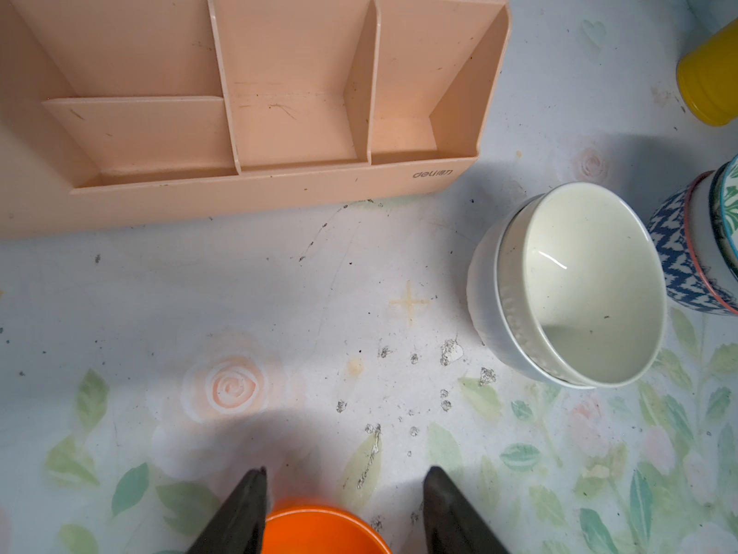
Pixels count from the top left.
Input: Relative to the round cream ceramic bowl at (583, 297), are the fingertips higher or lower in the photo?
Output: lower
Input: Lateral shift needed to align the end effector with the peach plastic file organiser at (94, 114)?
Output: left 0.118 metres
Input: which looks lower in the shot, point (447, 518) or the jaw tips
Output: point (447, 518)
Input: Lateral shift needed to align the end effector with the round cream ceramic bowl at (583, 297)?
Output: right 0.170 metres
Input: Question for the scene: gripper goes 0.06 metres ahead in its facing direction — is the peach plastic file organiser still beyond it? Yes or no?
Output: yes
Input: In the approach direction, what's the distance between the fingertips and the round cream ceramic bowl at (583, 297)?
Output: 0.134 metres
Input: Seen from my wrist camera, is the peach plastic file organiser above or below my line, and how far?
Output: up 0.092 metres
